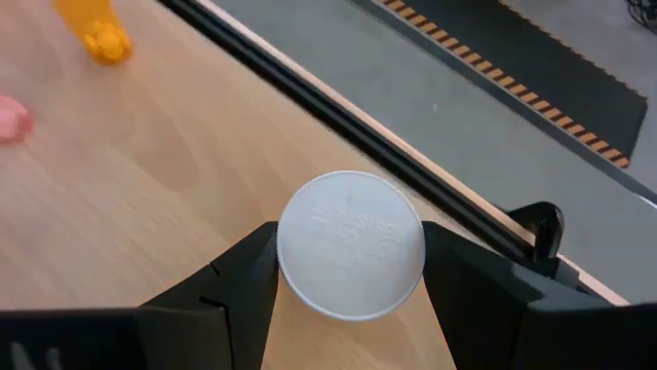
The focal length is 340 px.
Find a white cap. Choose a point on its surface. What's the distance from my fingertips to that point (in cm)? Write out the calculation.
Where the fingertips would meet: pixel (359, 241), depth ~ 10.9 cm
White cap: pixel (350, 237), depth ~ 10.3 cm
Forward = object depth - fingertip depth = 10.3 - 10.9 = -0.6 cm
Right of the fingertips ~ -0.3 cm
Down from the fingertips ~ -0.2 cm
Straight-line distance = sqrt(forward**2 + right**2 + down**2) = sqrt((-0.6)**2 + (-0.3)**2 + (-0.2)**2) = 0.7 cm
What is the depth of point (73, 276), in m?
0.145
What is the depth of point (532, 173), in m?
1.373
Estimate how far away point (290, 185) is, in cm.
17.4
